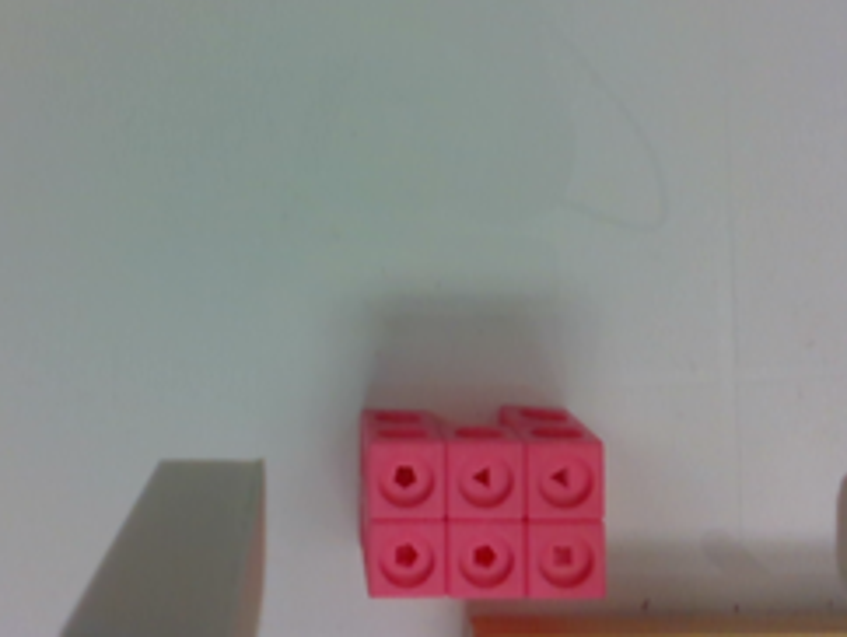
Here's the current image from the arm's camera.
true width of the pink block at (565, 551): 2 cm
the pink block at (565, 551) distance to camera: 27 cm
